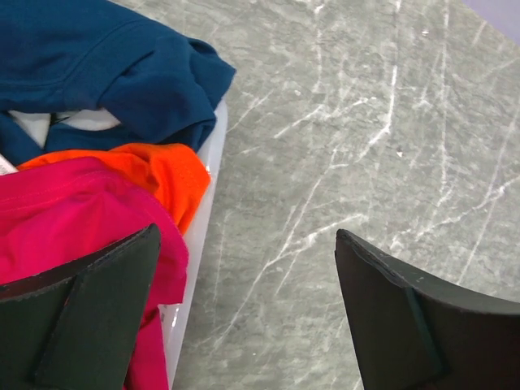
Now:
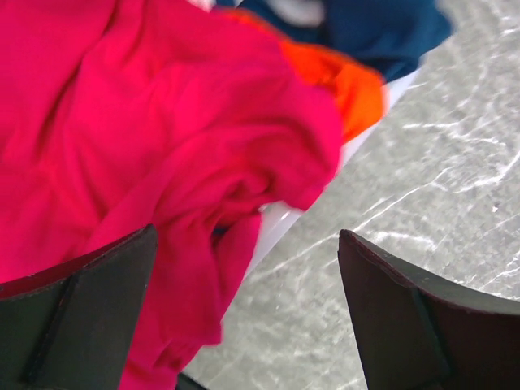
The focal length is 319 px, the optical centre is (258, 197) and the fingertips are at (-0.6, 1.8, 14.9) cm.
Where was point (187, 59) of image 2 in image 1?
[14, 224]
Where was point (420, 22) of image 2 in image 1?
[185, 91]
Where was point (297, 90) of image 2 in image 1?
[114, 207]
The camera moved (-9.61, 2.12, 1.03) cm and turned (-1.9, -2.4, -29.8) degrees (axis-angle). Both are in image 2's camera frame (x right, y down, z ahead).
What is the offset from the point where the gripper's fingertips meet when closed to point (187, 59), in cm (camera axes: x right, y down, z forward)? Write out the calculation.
Same point in image 1: (14, 224)
Lens distortion: small
Without the rotation = (14, 224) rotated by (1.9, 2.4, 29.8) degrees = (54, 95)
Disparity in x = 54 − 187 = -133 px
Pixels from centre = 54 − 258 = -204 px
Depth = (focal length × move right − pixels from centre × move ahead) / disparity = (319 × (-9.61) − (-204) × 1.03) / (-133) = (-3065.59 − (-210.12)) / (-133) = -2855.47 / (-133) = 21.5 cm
Right of the camera = (x − centre x) × depth / focal length = (187 − 258) × 21.5 / 319 = -4.8 cm
Down from the camera = (y − centre y) × depth / focal length = (59 − 197) × 21.5 / 319 = -9.3 cm
From the fingertips = (right, down, depth) − fingertips = (-4.8, -9.3, 21.5) − (-0.6, 1.8, 14.9) = (-4.2, -11.1, 6.6) cm
Would closing now pinch that exact spot? no
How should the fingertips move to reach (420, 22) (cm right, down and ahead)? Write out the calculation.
Same point in image 1: (185, 91)
Lens distortion: small
Without the rotation = (185, 91) rotated by (1.9, 2.4, 29.8) degrees = (263, 61)
Disparity in x = 263 − 420 = -157 px
Pixels from centre = 263 − 258 = 5 px
Depth = (focal length × move right − pixels from centre × move ahead) / disparity = (319 × (-9.61) − 5 × 1.03) / (-157) = (-3065.59 − 5.15) / (-157) = -3070.74 / (-157) = 19.6 cm
Right of the camera ≈ 10.1 cm
Down from the camera ≈ -10.9 cm
From the fingertips = (right, down, depth) − fingertips = (10.1, -10.9, 19.6) − (-0.6, 1.8, 14.9) = (10.7, -12.7, 4.7) cm
Would closing now pinch that exact spot? no
